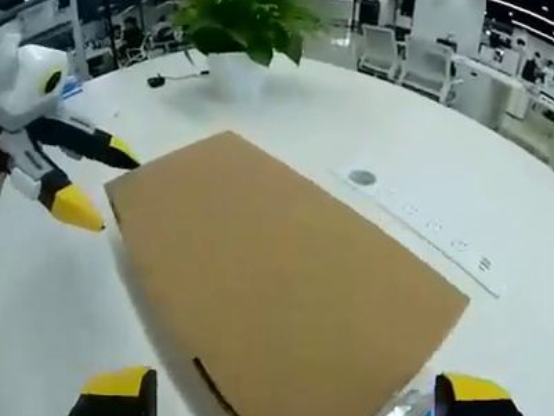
Point (x=446, y=314) closer than point (x=323, y=42)? Yes or no? yes
Which one is more in the foreground, point (x=423, y=364) or point (x=178, y=293)? point (x=423, y=364)
If you measured straight from point (x=178, y=293) to point (x=296, y=322) with a ruler, what would you get? [mm] Digits only. 72
